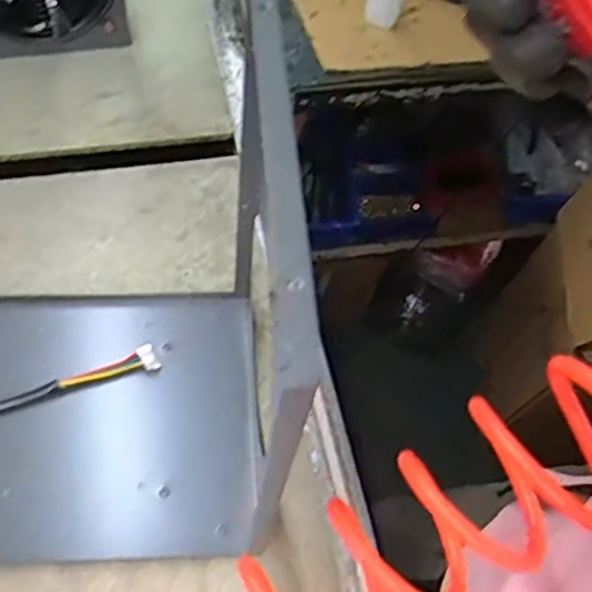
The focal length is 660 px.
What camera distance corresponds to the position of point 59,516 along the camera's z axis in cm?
58.4

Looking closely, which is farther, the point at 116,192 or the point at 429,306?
the point at 429,306

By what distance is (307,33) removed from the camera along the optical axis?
37.35 inches

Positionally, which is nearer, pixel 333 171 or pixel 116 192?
pixel 116 192

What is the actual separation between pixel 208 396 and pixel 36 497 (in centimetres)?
18.2

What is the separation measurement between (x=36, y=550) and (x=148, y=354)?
0.650 feet

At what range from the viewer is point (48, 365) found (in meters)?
0.64

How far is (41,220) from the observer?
743 millimetres

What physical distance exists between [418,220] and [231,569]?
36.87 inches

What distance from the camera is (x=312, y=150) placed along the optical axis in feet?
4.50

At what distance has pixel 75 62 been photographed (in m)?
0.89

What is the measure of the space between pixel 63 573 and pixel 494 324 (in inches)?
49.58

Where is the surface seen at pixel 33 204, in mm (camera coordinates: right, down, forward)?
(-305, -106, 750)

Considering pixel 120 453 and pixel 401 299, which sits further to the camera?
pixel 401 299

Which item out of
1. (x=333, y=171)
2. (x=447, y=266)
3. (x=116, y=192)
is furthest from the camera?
(x=447, y=266)

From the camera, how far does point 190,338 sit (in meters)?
0.67

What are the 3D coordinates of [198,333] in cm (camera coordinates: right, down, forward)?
(-10.0, 3.8, 67.4)

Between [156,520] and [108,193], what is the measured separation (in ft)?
1.26

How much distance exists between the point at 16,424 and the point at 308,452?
0.913 ft

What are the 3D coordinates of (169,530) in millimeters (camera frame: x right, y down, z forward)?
(-113, 207, 582)

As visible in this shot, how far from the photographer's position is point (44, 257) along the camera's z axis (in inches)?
28.49

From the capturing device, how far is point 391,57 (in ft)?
3.08

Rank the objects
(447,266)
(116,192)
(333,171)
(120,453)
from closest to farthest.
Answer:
(120,453), (116,192), (333,171), (447,266)
